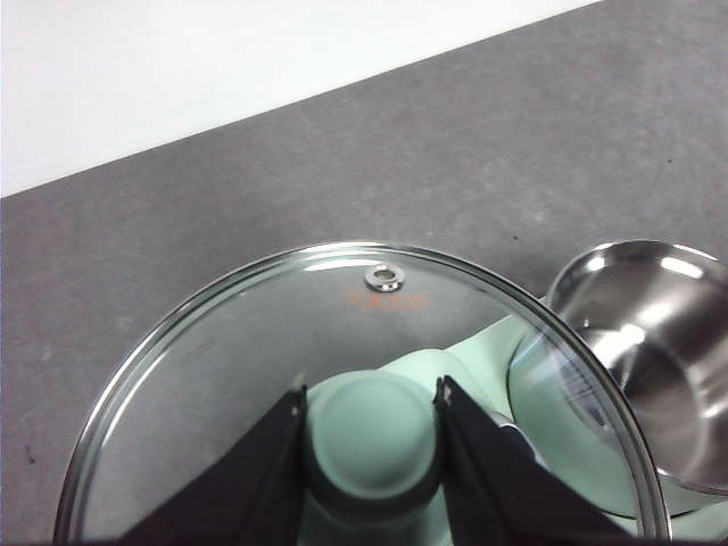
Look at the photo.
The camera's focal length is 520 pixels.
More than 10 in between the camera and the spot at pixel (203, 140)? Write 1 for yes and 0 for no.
1
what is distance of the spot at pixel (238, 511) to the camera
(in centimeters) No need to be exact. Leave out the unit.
7
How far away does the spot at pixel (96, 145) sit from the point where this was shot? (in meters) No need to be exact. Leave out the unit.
0.53
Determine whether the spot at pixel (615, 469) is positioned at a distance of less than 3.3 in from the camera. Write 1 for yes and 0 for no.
0
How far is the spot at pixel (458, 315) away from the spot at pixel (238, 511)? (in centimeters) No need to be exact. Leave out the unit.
11
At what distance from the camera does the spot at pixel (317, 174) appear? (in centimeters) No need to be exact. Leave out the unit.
56
